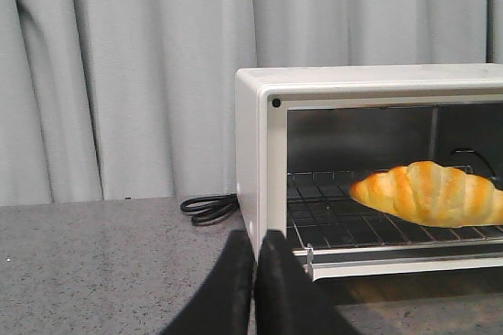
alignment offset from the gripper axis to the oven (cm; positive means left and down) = -17.6, +22.6
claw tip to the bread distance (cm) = 31.9
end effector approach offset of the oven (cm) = 25.6
